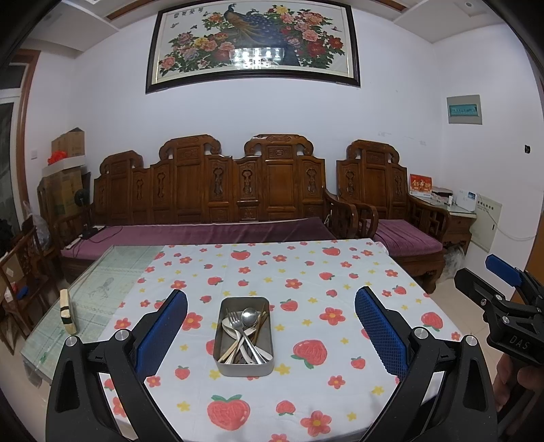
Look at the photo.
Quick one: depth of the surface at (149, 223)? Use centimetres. About 152 centimetres.
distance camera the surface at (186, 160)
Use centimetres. About 146 centimetres.
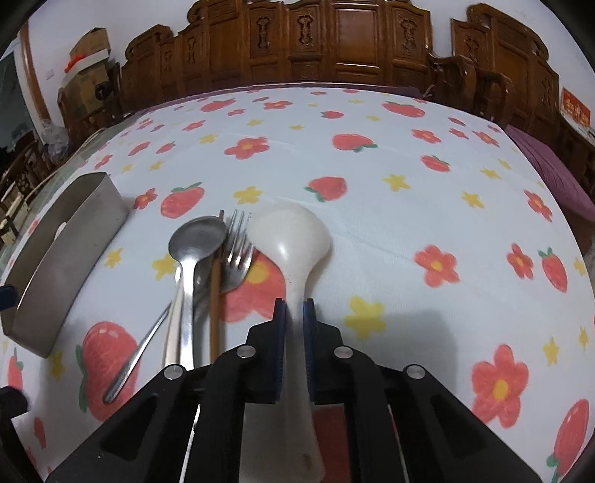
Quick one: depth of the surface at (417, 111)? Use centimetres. About 33 centimetres.
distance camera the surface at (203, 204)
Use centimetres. About 20 centimetres.
